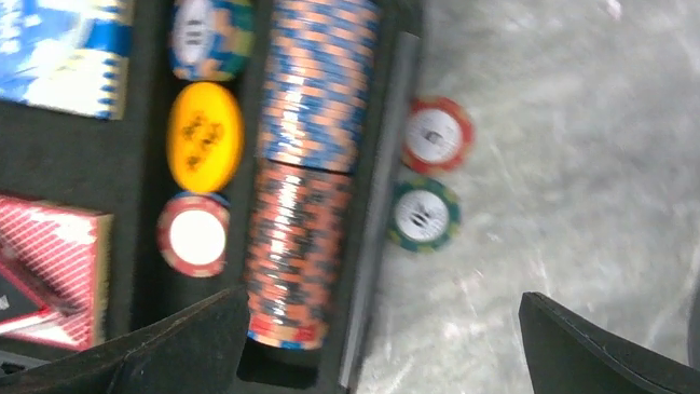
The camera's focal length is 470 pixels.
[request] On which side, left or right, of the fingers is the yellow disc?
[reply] Left
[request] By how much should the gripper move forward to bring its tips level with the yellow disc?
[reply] 9.1 centimeters
